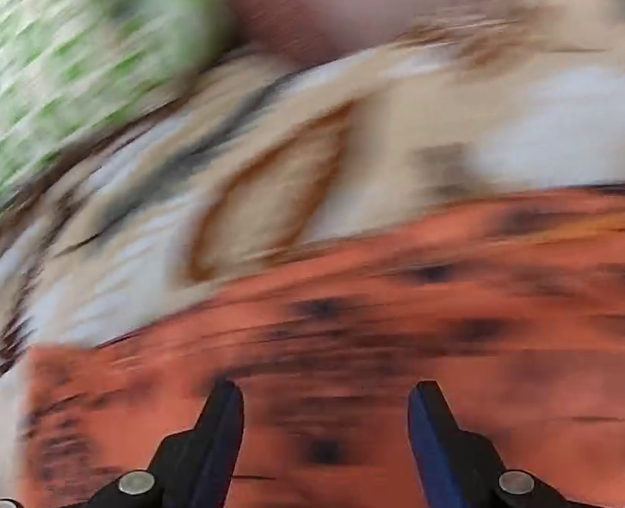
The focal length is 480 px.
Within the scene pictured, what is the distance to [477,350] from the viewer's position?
0.144 m

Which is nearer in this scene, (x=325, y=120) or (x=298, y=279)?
(x=298, y=279)

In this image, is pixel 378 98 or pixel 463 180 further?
pixel 378 98

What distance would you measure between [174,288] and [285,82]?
0.156 meters

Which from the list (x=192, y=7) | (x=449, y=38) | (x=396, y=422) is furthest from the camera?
(x=192, y=7)

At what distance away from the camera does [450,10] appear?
261 millimetres

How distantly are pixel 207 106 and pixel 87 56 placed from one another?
103mm

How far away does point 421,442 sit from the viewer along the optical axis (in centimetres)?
9.8

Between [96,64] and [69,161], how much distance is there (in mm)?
101

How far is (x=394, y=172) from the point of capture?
0.736 feet

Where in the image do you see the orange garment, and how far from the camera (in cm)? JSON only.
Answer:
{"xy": [545, 340], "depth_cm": 13.3}

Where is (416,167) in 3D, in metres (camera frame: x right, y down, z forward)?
(0.049, -0.041, 0.218)

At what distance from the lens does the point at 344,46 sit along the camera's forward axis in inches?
12.68

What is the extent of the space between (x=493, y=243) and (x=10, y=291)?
1.353ft

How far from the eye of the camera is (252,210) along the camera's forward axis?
26.4 centimetres

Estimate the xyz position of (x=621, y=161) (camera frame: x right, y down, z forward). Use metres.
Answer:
(0.126, -0.039, 0.163)

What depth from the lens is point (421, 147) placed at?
0.223m

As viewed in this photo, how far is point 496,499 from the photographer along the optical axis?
6.9cm
